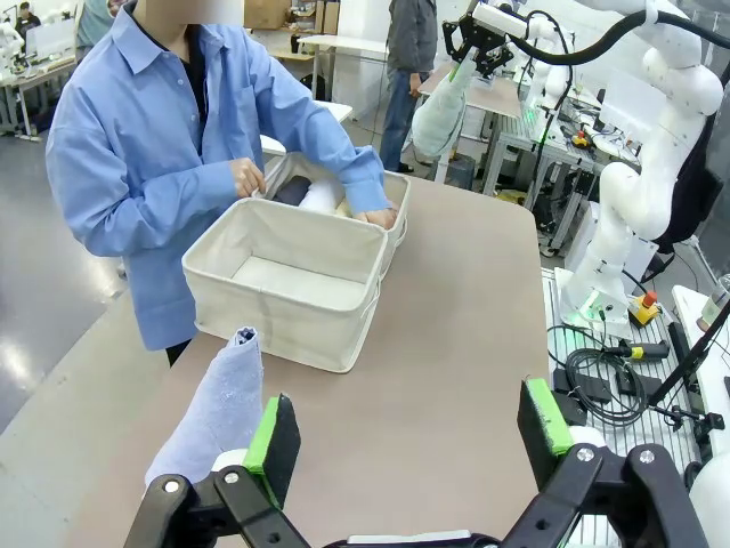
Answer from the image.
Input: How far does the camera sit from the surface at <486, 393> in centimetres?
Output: 63.1 centimetres
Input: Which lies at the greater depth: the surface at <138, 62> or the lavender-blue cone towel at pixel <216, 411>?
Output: the surface at <138, 62>
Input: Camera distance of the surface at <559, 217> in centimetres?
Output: 264.8 centimetres
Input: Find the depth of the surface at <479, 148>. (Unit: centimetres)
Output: 348.1 centimetres
